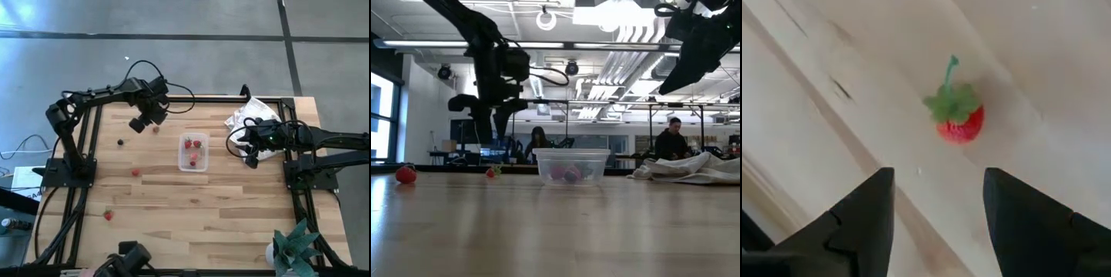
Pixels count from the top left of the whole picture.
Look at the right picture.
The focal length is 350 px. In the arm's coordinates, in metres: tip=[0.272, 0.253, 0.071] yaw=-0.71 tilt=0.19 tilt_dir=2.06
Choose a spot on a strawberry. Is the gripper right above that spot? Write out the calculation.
Strawberry: at (960, 119)
Where the gripper would land: (959, 126)
Offset right in the image ≈ 0.001 m
Offset up in the image ≈ 0.003 m
Image right, in the arm's axes = (cos(yaw), sin(yaw)) = (cos(-0.71), sin(-0.71)) = (0.758, -0.652)
Image up, in the arm's axes = (-sin(yaw), cos(yaw)) = (0.652, 0.758)
Move = offset right × image right + offset up × image up = 0.001 × (0.758, -0.652) + 0.003 × (0.652, 0.758) = (0.003, 0.002) m
Goal = tip + move = (0.272, 0.253) + (0.003, 0.002) = (0.275, 0.255) m
Distance to move = √(0.003² + 0.002²) = 0.004 m
Lined up (within 0.02 m)? 0.004 < 0.02, so yes
